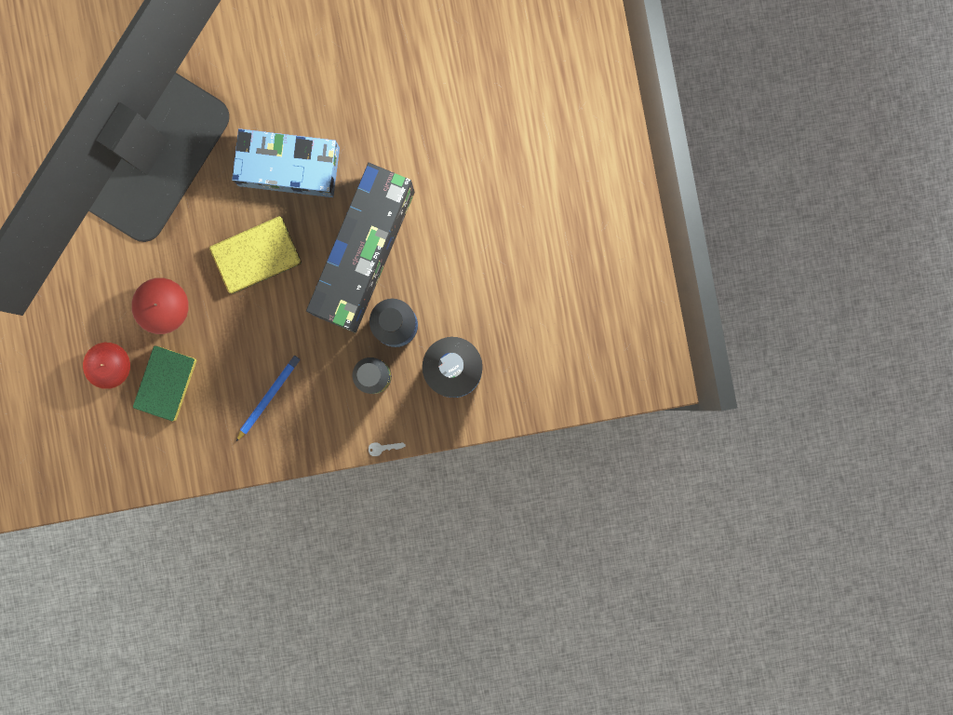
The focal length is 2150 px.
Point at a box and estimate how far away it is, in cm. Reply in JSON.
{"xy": [361, 248], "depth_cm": 273.4}
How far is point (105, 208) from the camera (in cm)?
288.7
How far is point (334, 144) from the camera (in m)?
2.817
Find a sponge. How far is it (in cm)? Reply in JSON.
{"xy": [255, 255], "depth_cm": 286.9}
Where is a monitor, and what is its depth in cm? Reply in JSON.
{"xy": [119, 129], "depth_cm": 261.8}
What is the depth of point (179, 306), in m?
2.835
